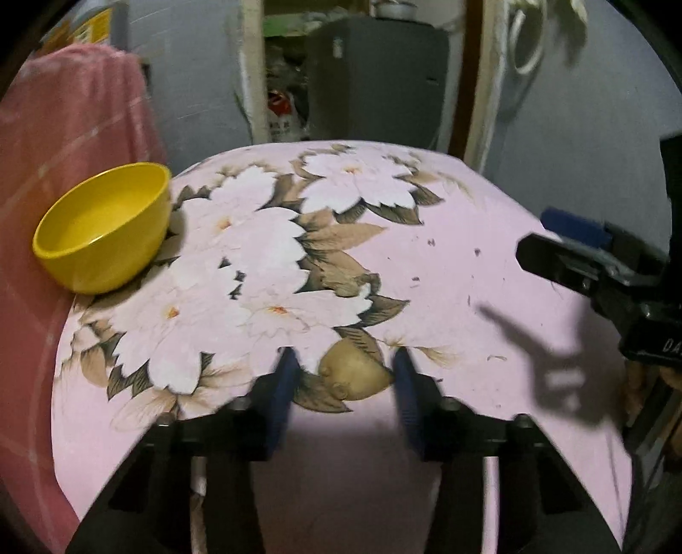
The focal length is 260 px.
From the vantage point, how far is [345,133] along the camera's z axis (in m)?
0.924

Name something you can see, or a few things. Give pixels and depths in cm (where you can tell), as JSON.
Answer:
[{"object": "yellow bowl", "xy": [102, 230]}, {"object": "pink floral table", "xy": [448, 264], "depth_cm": 16.6}]

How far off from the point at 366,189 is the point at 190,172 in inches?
8.13

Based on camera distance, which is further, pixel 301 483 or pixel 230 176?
pixel 230 176

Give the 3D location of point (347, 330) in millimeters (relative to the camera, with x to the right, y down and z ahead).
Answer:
(3, 23, 137)

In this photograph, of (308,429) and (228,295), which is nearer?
(308,429)

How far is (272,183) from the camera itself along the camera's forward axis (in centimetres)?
21.2

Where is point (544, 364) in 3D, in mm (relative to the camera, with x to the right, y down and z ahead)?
(115, 44, 111)

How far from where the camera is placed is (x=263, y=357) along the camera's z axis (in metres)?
0.123

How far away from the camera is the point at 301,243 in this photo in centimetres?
18.1

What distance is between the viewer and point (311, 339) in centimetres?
13.3

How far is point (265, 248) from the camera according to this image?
17.9 centimetres

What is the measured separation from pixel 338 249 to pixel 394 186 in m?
0.081

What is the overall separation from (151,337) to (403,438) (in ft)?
0.484

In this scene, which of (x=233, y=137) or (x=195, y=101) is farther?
(x=233, y=137)

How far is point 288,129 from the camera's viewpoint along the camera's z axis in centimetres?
125.1

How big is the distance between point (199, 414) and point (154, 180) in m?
0.203

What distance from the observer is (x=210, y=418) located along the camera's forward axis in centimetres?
7.1
